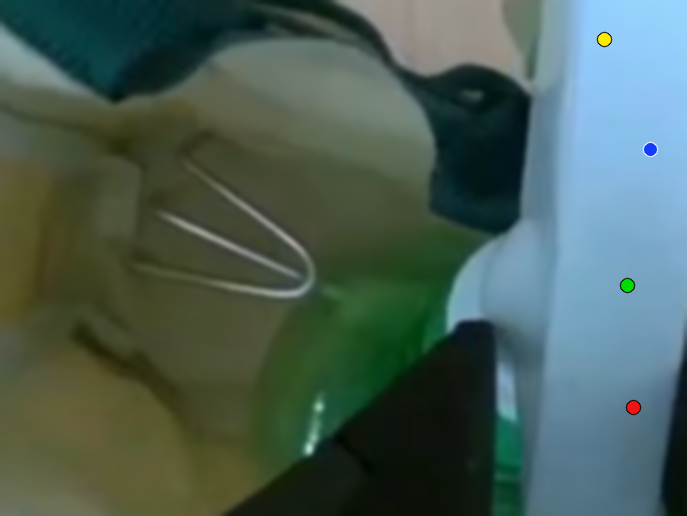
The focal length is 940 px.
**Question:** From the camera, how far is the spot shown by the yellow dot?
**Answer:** 8.6 centimetres.

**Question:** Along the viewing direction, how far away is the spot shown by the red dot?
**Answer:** 9.0 centimetres.

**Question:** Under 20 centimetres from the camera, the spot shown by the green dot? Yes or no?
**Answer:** Yes.

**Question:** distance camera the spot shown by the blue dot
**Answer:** 8.6 centimetres.

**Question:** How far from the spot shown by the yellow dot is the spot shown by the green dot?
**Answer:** 2.4 centimetres.

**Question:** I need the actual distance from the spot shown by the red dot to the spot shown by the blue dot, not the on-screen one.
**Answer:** 2.5 centimetres.

